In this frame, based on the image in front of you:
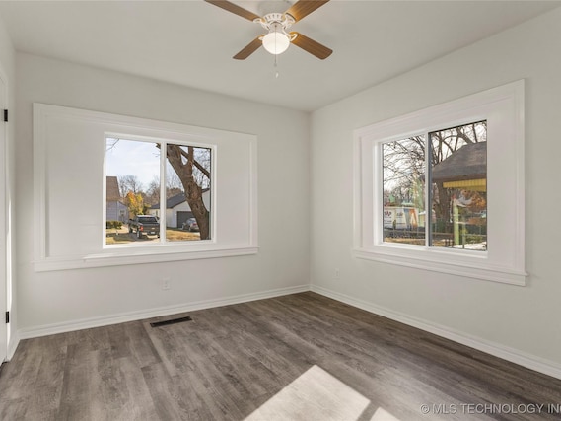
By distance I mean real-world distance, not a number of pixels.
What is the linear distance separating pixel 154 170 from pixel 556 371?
14.0 ft

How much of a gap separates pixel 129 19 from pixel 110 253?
7.57 ft

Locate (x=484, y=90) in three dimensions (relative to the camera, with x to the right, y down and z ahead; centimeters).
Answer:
(181, -107, 298)

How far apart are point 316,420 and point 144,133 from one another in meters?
3.36

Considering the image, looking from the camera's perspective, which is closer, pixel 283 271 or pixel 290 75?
pixel 290 75

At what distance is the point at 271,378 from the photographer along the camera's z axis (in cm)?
255

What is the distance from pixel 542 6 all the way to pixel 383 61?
4.26 ft

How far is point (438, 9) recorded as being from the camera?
2.60 metres

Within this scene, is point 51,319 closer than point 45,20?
No

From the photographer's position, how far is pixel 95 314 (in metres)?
3.60

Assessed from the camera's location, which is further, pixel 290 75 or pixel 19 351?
pixel 290 75

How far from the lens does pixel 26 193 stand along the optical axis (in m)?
3.28

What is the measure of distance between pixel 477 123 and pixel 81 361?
4.06 m

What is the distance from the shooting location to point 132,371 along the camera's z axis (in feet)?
8.72

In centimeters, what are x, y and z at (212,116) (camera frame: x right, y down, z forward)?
(-87, -120, 434)

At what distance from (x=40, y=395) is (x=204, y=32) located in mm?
3031

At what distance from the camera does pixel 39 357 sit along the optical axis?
289 cm

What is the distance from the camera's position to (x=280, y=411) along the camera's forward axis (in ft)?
7.08

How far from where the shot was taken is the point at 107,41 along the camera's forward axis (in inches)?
122

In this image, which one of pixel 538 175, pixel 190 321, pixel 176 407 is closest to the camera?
pixel 176 407

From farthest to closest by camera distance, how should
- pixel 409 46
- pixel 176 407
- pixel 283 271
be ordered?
1. pixel 283 271
2. pixel 409 46
3. pixel 176 407

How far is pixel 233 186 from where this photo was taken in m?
4.52

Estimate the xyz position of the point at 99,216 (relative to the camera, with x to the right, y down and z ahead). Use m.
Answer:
(-1.93, 0.06, 3.63)
